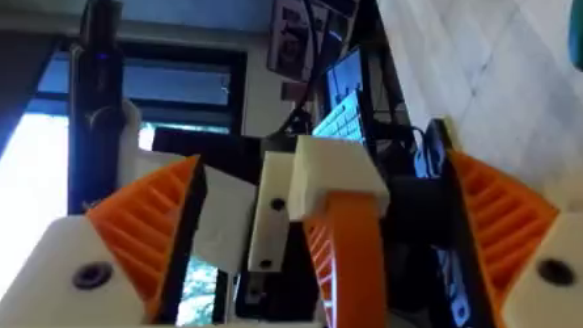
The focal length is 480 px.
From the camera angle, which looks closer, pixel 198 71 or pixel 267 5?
pixel 267 5

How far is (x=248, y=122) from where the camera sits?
3226 millimetres

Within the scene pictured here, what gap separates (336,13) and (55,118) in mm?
2498

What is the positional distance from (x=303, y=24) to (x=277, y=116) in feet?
4.74

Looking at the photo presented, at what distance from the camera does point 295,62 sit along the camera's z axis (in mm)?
1986

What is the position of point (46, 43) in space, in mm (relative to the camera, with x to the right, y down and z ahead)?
(-1679, -828, 3351)

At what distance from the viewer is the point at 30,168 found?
10.214 ft

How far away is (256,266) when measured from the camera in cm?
27.2

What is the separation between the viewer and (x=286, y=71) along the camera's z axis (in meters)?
2.04

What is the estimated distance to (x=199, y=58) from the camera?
3499 millimetres

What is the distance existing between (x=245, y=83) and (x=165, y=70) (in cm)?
59.1

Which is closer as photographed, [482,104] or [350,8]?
[482,104]

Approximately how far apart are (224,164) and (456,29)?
29.3 centimetres

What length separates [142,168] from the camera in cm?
30.5

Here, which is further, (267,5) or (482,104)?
(267,5)

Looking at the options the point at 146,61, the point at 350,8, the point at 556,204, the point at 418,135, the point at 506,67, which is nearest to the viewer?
the point at 556,204

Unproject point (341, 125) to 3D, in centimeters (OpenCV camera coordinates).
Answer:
(9.1, -7.1, 86.8)

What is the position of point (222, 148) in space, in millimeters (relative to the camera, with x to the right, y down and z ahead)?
(-46, -10, 322)

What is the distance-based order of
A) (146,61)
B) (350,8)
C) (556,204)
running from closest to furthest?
1. (556,204)
2. (350,8)
3. (146,61)

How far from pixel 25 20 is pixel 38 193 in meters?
1.22

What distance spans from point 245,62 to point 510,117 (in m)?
3.27

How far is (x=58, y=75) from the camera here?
3.29 meters

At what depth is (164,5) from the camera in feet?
10.53
